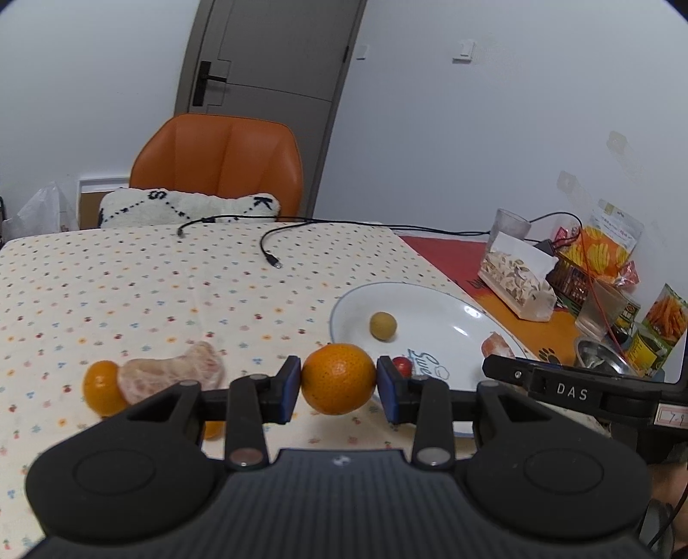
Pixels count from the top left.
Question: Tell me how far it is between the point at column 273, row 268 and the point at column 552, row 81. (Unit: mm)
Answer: approx. 953 mm

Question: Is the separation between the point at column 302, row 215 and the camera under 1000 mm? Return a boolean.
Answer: false

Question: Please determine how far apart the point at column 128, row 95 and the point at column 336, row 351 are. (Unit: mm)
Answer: approx. 1647 mm

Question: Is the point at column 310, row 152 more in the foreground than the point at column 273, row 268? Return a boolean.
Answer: false

